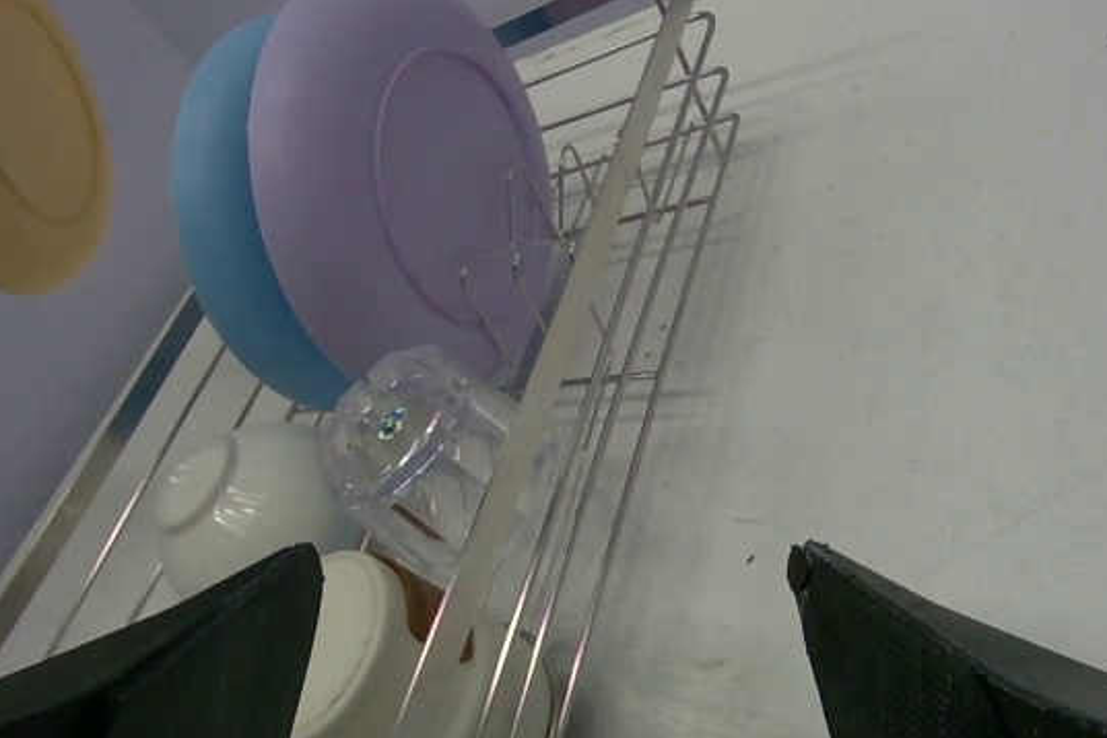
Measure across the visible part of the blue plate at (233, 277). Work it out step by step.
Actual size ≈ 15.1 cm
Opposite edges: (210, 51), (282, 394)
Size in pixels = sqrt((282 - 210)^2 + (394 - 51)^2) = 350 px
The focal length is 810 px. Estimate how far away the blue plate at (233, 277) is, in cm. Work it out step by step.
Depth = focal length * actual size / size in pixels = 810 * 15.1 / 350 = 34.9 cm
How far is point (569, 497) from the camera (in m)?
0.38
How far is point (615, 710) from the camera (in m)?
0.31
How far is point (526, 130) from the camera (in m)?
0.40
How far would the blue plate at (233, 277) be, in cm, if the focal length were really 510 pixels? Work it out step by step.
Depth = focal length * actual size / size in pixels = 510 * 15.1 / 350 = 22.0 cm
